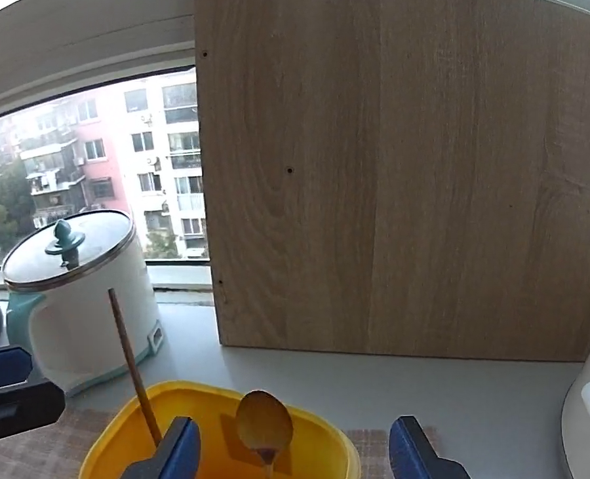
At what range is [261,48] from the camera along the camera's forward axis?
35.3 centimetres

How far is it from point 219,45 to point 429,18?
0.196m

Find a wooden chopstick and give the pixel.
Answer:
(130, 356)

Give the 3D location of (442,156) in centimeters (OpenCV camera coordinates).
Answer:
(13.9, -8.3, 36.4)

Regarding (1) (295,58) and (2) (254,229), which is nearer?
(1) (295,58)

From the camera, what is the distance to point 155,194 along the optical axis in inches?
21.82

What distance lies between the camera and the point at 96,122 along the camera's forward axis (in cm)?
50.6

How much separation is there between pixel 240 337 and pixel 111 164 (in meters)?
0.315

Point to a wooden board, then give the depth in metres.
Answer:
(434, 173), 0.370 metres

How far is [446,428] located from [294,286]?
8.57 inches

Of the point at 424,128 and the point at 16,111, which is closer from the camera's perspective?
the point at 424,128

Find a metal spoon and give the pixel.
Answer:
(265,425)

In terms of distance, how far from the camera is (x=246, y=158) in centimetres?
39.1

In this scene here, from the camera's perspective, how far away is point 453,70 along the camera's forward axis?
0.335 meters

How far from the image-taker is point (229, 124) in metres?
0.382

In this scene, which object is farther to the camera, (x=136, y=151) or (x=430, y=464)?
(x=136, y=151)

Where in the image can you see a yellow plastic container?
(336, 474)

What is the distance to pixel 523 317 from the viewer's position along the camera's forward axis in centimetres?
40.3

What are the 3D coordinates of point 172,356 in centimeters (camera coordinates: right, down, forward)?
(-14.7, 13.7, 45.2)

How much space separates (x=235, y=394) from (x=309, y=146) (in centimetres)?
24.3

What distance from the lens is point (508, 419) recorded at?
34.8 centimetres

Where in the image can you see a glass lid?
[99,238]
